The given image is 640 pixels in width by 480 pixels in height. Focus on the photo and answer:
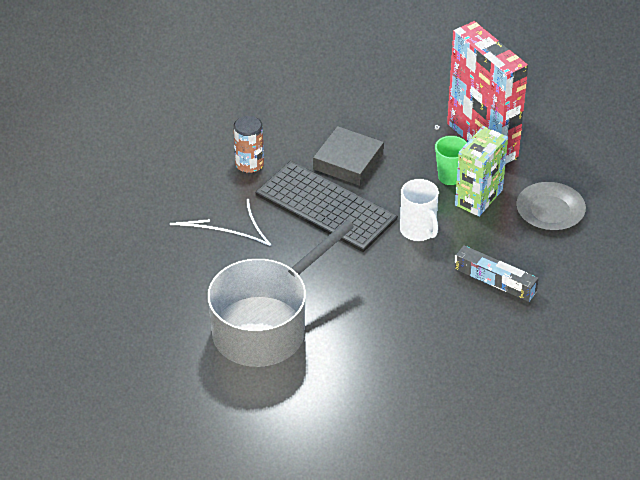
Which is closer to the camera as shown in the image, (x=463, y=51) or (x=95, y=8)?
(x=463, y=51)

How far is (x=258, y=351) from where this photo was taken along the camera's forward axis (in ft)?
11.426

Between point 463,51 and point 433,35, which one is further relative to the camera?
point 433,35

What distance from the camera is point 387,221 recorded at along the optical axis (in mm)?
3794

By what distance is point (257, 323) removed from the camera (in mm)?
3597

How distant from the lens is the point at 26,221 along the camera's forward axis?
3.818 m

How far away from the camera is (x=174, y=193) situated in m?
3.879

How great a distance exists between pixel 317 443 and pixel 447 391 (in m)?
0.294

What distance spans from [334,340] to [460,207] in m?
0.485

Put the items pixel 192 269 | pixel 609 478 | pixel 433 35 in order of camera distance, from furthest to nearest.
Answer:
1. pixel 433 35
2. pixel 192 269
3. pixel 609 478

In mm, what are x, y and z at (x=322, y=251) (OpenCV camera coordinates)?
(5, 24, 3578)

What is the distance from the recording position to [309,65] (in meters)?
4.194

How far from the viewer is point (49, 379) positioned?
3497mm

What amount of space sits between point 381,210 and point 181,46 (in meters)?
0.767

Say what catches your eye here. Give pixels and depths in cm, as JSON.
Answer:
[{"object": "keyboard", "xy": [326, 205], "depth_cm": 382.6}, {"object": "cup", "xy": [448, 158], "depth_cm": 382.3}]

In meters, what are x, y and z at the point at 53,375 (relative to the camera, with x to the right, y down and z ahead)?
(-0.544, 0.277, 3.504)

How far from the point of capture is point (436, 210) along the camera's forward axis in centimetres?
374.0

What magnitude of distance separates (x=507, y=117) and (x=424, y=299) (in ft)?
1.579
